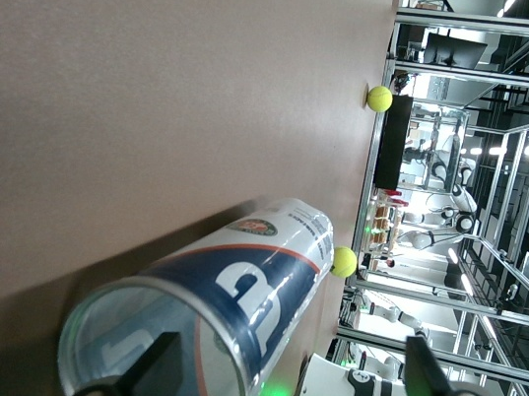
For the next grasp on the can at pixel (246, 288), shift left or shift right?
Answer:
Left
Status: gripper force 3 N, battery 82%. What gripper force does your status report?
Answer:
The reported gripper force is 3 N.
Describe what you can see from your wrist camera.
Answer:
The view is turned sideways, with a plain brownish-grey surface filling much of the left side and a blue and white cylindrical container close to the camera. Two yellow-green balls sit near the edge of the surface, and dark gripper fingers show at the bottom. Beyond the edge is a bright workspace with metal framing and several white robot arms.
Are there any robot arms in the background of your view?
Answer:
Yes, there are white robot arms in the background.
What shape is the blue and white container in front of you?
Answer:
A cylinder.
